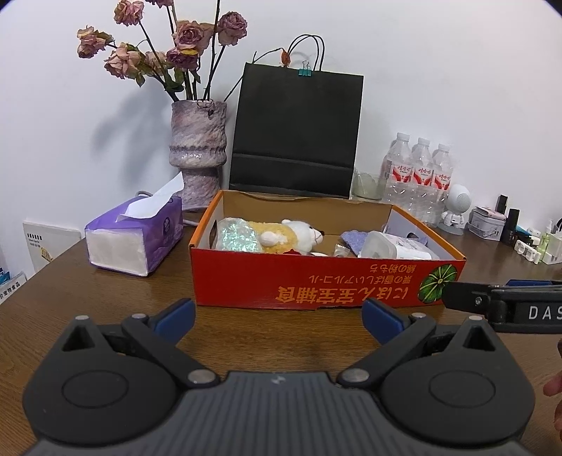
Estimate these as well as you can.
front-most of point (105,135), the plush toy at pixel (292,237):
plush toy at pixel (292,237)
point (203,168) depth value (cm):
54.1
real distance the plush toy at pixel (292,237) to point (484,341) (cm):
26.7
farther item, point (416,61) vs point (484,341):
point (416,61)
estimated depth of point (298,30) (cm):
49.7
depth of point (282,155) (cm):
51.8
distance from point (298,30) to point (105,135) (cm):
60.7
